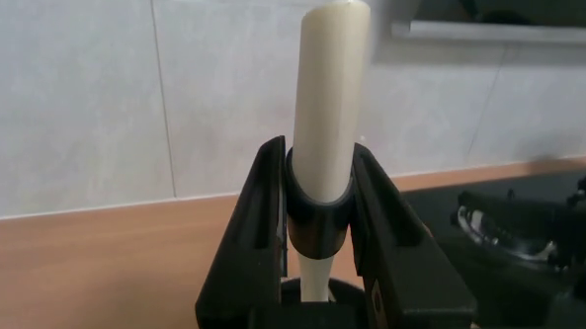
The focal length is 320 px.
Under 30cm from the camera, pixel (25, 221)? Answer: Nope
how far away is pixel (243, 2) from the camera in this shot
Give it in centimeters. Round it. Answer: Approx. 58cm
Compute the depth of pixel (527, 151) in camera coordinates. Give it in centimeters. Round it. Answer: Approx. 109cm
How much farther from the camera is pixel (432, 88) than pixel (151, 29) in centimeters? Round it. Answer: Approx. 26cm
